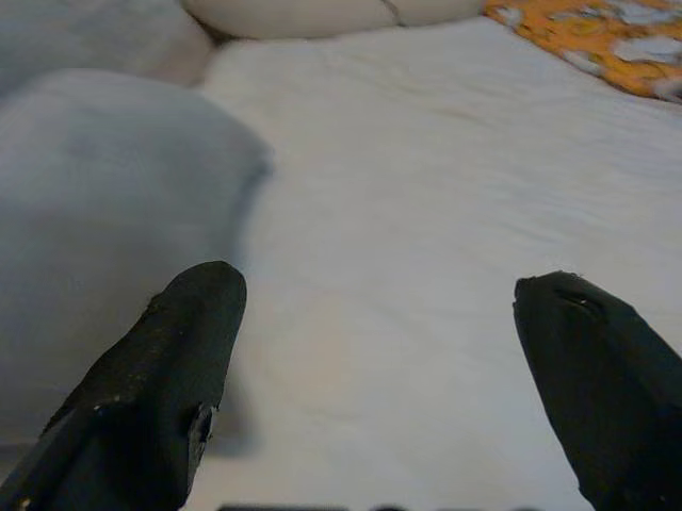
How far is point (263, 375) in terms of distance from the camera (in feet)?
1.060

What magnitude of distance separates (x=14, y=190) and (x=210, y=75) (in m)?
0.695

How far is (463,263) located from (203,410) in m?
0.361

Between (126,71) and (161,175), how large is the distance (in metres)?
0.432

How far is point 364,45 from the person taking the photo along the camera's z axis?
0.936 metres

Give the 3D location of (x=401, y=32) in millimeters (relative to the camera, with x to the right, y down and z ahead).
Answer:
(132, -517, 988)

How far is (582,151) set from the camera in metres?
0.558

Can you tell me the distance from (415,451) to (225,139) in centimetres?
31.5

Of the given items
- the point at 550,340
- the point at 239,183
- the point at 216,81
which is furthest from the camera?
the point at 216,81

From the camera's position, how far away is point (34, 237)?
23.0cm

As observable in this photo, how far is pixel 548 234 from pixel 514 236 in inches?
1.38

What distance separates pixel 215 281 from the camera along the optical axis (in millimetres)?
91

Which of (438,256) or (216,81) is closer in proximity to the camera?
(438,256)

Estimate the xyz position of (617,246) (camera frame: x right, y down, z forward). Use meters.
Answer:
(0.265, -0.011, 0.417)

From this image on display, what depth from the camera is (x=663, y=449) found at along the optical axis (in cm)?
5.9

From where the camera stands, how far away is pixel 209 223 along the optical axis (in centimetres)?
31.4

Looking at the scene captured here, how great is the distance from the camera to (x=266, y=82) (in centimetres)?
81.5

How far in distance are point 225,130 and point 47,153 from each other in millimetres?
176

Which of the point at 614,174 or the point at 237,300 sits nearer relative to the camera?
the point at 237,300

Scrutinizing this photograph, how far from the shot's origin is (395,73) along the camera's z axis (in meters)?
0.814

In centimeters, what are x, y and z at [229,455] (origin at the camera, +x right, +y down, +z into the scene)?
(-7.4, 12.9, 28.1)

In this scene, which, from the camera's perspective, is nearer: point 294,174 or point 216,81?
point 294,174

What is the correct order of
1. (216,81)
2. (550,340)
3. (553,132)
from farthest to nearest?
(216,81) > (553,132) > (550,340)
